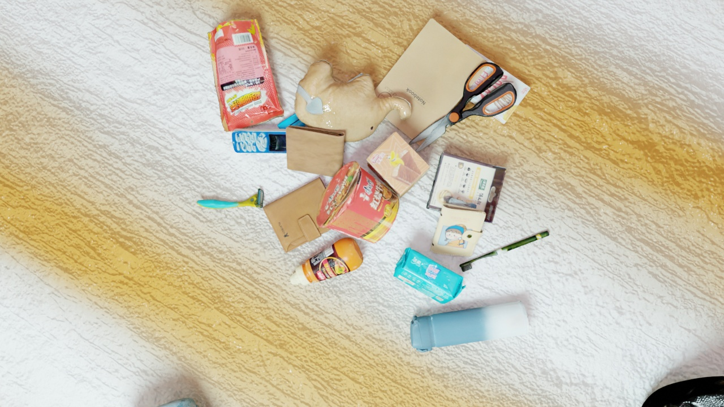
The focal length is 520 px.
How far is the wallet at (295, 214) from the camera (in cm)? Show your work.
Edges: (267, 217), (325, 186)
Real size across the line of sight ≈ 13.1 cm
Size in the image = √((325 - 267)² + (217 - 186)²) = 66 px
Distance = focal length · real size / size in the image = 520 · 13.1 / 66 = 103.2 cm
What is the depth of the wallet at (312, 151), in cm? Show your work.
Edges: (286, 151), (344, 151)
Real size across the line of sight ≈ 11.3 cm
Size in the image = 344 - 286 = 58 px
Distance = focal length · real size / size in the image = 520 · 11.3 / 58 = 101.3 cm
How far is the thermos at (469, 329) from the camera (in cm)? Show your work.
Edges: (410, 335), (527, 318)
Real size across the line of sight ≈ 22.5 cm
Size in the image = √((527 - 410)² + (335 - 318)²) = 118 px
Distance = focal length · real size / size in the image = 520 · 22.5 / 118 = 99.2 cm
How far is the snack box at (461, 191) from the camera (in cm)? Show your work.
Edges: (433, 179), (499, 196)
Real size across the line of sight ≈ 13.2 cm
Size in the image = √((499 - 433)² + (196 - 179)²) = 68 px
Distance = focal length · real size / size in the image = 520 · 13.2 / 68 = 100.9 cm
